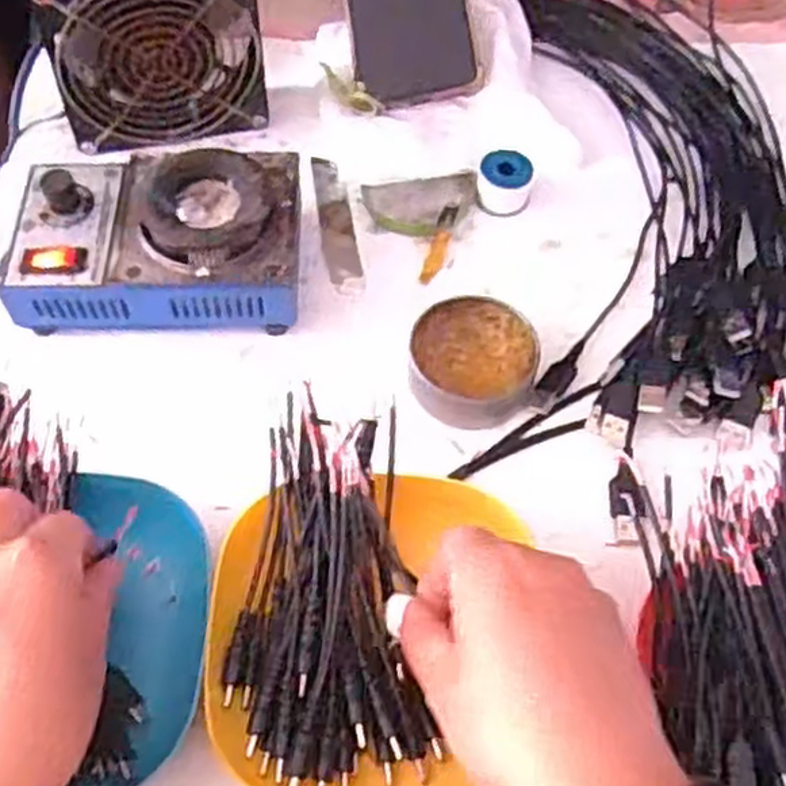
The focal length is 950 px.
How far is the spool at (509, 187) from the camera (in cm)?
54.7
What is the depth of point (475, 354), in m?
0.468
